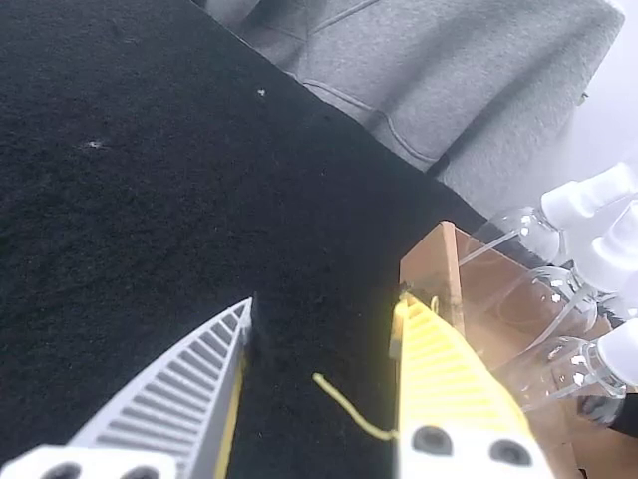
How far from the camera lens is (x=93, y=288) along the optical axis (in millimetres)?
213

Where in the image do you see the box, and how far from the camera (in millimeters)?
[443, 270], 275 millimeters

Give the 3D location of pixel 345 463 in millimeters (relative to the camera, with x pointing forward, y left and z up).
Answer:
(214, -17, -107)

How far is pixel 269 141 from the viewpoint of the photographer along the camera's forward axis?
369 mm

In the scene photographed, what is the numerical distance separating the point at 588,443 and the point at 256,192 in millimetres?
277

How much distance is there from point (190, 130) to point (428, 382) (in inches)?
10.87

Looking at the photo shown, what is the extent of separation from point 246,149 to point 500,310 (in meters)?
0.23

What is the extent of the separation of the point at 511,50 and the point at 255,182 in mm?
441

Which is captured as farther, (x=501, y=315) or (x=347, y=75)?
(x=347, y=75)

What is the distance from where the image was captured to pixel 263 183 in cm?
32.9

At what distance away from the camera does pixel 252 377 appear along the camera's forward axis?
220 mm

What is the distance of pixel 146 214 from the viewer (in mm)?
257

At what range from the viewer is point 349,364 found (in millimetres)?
256

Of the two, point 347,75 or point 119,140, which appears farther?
point 347,75

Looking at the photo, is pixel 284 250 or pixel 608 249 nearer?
pixel 608 249

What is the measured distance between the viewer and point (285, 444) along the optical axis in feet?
0.68

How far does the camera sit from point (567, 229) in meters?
0.23

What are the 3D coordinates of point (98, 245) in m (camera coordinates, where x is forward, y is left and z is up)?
(0.229, 0.106, -0.006)
